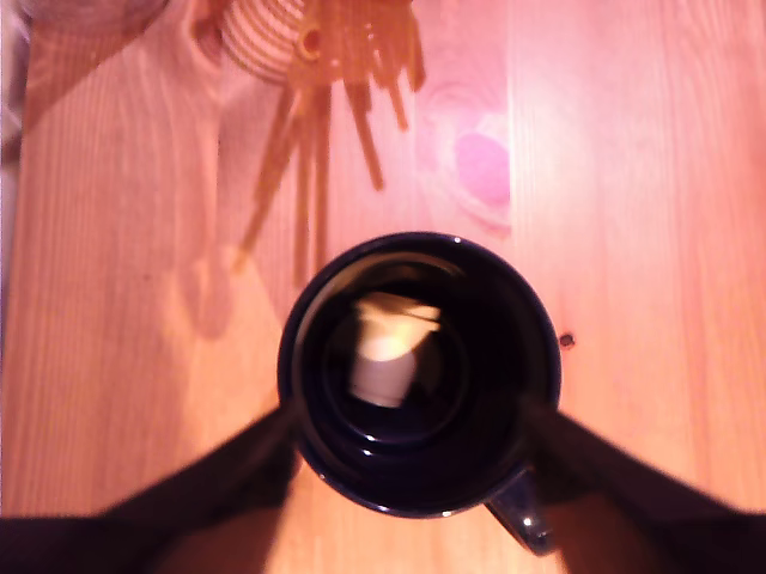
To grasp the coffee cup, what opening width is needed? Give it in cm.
8
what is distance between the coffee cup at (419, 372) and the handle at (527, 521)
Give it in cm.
7
